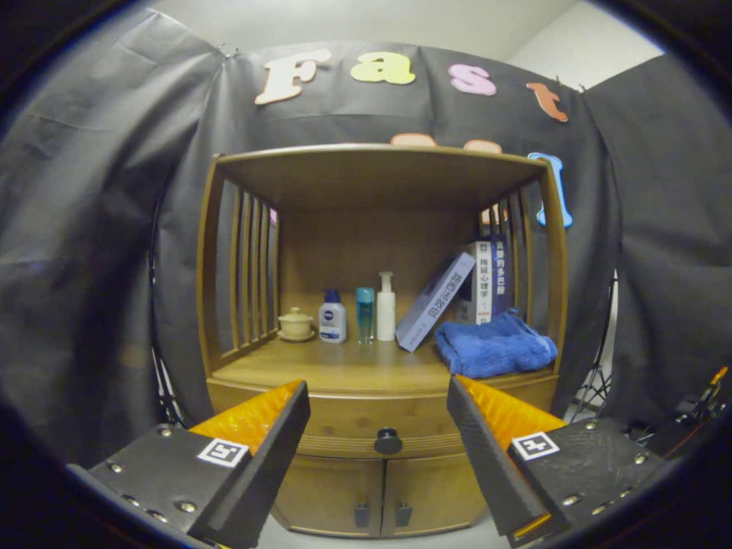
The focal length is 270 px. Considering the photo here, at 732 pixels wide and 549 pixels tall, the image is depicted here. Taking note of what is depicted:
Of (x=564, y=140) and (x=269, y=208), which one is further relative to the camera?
(x=564, y=140)

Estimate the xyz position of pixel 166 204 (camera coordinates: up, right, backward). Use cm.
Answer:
(23.4, -58.5, -61.7)

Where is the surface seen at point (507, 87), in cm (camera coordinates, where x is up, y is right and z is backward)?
(91.2, 57.9, -76.5)

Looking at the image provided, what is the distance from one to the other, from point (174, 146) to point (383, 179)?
0.688 meters

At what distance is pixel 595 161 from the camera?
0.750 metres

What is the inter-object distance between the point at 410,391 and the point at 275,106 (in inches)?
38.49

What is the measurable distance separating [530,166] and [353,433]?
1.809 feet

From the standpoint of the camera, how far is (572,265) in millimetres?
734

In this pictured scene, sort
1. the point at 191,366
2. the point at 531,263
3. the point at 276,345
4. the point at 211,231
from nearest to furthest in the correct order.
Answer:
the point at 211,231, the point at 531,263, the point at 276,345, the point at 191,366

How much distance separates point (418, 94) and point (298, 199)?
0.634 metres

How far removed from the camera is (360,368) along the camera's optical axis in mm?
432

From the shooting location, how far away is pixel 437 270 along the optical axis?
0.691 m

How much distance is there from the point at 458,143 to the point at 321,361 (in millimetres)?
799

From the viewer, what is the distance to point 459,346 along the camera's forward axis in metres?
0.378

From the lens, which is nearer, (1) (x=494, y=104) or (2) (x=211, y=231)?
(2) (x=211, y=231)

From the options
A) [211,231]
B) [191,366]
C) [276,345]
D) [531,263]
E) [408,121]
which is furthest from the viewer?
[408,121]

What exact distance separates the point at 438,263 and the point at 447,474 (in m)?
0.562

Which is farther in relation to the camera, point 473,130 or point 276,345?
point 473,130

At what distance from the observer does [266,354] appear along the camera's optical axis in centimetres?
48.8

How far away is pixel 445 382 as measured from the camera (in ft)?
1.153

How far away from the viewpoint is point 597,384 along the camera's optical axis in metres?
0.853

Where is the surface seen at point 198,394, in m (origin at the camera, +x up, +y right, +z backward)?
(-0.399, -0.497, -0.620)

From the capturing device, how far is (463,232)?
2.294 ft
